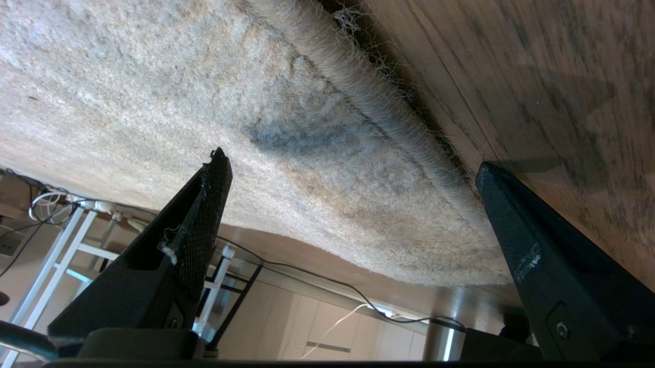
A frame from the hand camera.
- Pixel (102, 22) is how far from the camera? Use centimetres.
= 11.8
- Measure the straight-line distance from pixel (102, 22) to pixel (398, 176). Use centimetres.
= 13.5
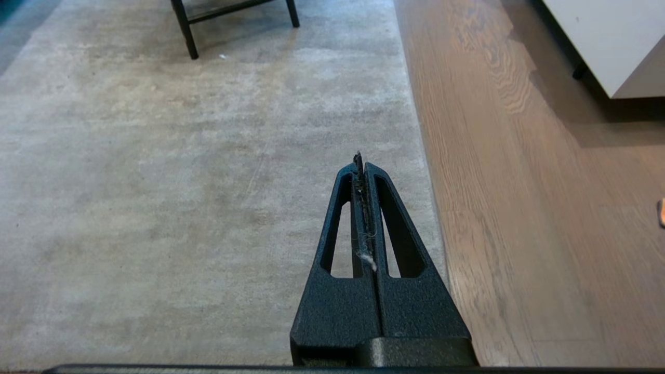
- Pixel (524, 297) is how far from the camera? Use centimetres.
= 71.1
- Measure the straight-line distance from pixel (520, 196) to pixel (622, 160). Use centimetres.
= 31.7
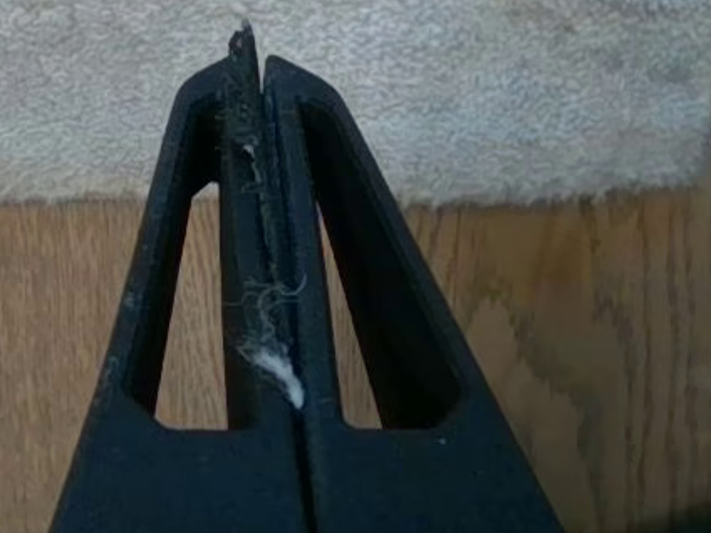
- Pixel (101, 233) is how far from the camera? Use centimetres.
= 49.3
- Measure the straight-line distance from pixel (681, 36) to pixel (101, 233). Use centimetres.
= 26.4
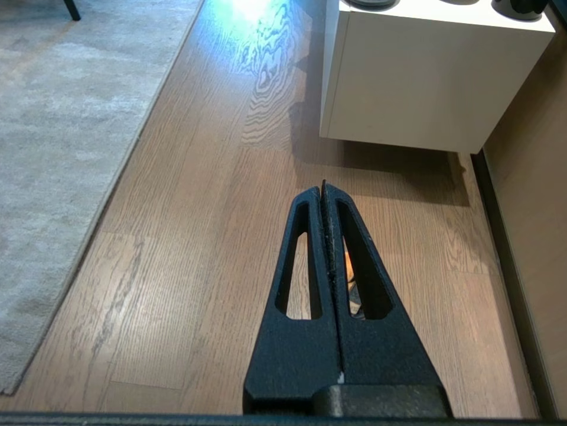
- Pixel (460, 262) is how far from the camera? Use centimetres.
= 84.4
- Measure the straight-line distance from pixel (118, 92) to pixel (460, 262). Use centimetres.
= 103.6
